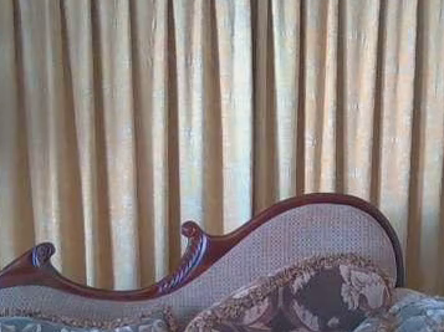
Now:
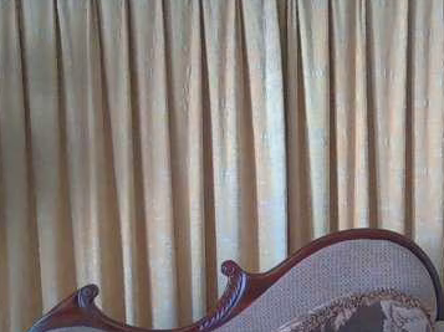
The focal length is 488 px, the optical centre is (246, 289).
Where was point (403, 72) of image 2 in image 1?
[375, 36]
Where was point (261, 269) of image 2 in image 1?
[224, 232]
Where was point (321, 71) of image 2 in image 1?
[291, 30]
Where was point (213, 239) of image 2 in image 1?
[177, 201]
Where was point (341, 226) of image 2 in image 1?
[306, 191]
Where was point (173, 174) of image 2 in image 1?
[136, 132]
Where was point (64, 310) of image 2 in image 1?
[16, 268]
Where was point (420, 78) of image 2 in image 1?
[392, 43]
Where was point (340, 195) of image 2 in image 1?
[307, 161]
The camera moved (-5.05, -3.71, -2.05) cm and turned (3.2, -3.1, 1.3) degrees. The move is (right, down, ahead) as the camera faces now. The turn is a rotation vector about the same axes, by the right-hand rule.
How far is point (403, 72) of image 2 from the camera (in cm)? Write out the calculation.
Same point in image 1: (375, 36)
Lens distortion: small
Without the rotation = (375, 36) rotated by (-3.2, 3.1, -1.3) degrees = (394, 63)
Shift in x = 394 − 403 = -9 px, too small to triangulate
Estimated depth ≈ 233.6 cm
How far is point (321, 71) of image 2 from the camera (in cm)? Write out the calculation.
Same point in image 1: (291, 30)
Lens distortion: small
Without the rotation = (291, 30) rotated by (-3.2, 3.1, -1.3) degrees = (311, 61)
Shift in x = 311 − 321 = -10 px
Pixels from centre = 311 − 246 = 65 px
Depth = (focal length × move right − pixels from centre × move ahead) ÷ shift = (488 × (-5.05) − 65 × (-2.05)) ÷ (-10) = (-2464.4 − (-133.25)) ÷ (-10) = -2331.15 ÷ (-10) = 233.1 cm
